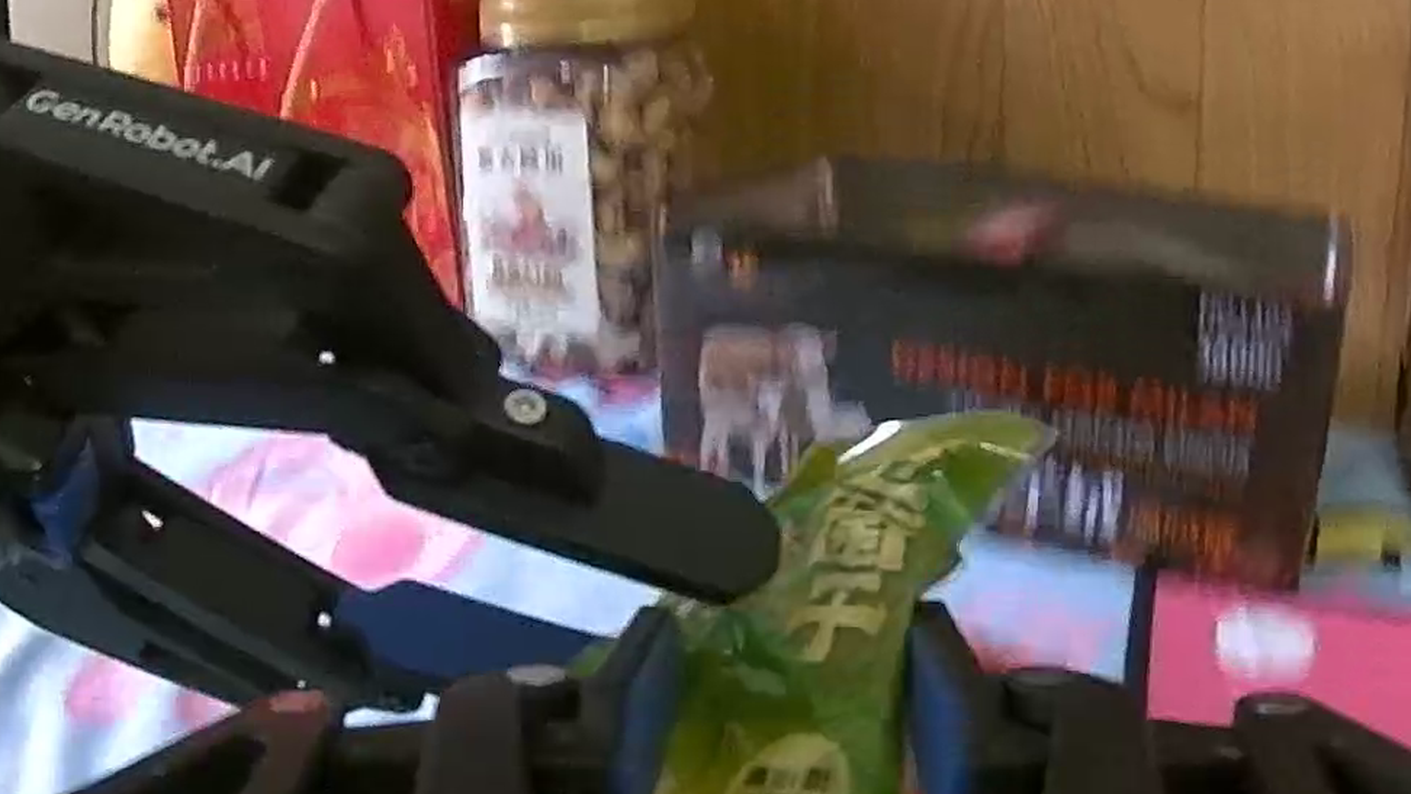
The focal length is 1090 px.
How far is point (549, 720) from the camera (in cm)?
9.2
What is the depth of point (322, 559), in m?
0.289
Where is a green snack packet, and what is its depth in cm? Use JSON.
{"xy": [783, 749], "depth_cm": 12.3}
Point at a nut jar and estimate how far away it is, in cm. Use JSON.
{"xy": [581, 100], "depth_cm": 39.2}
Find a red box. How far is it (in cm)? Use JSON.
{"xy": [347, 28], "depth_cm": 43.0}
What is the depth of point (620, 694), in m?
0.098
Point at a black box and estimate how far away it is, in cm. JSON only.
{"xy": [831, 298], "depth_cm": 29.7}
